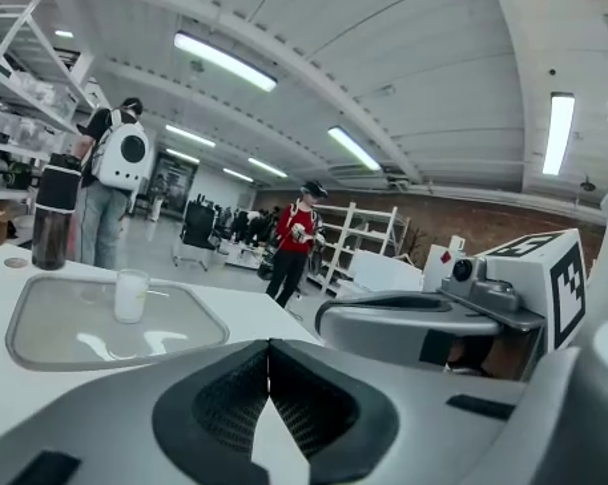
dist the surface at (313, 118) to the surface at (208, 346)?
359.6 cm
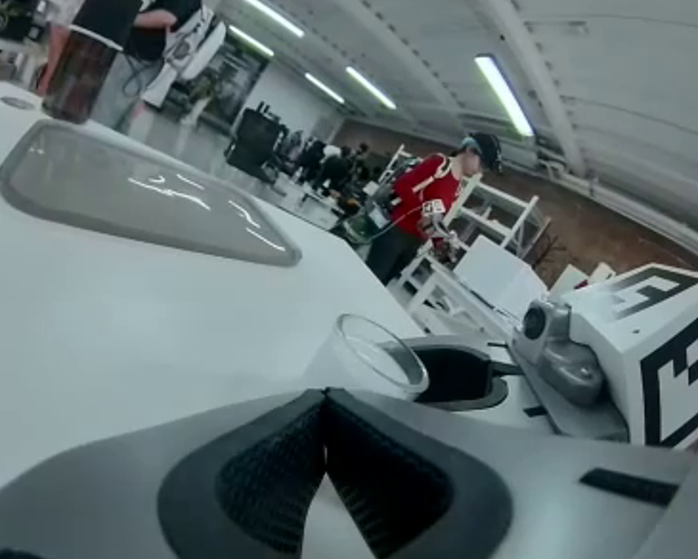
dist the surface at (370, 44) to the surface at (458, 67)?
153.8 cm
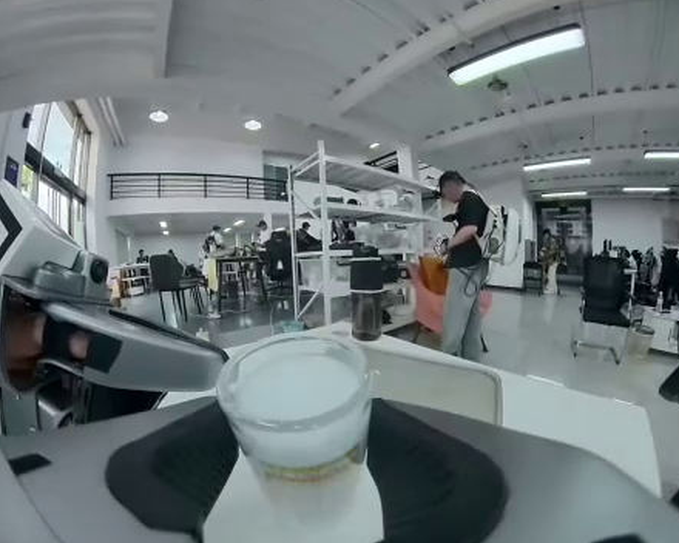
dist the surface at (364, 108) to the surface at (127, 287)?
638.2 cm
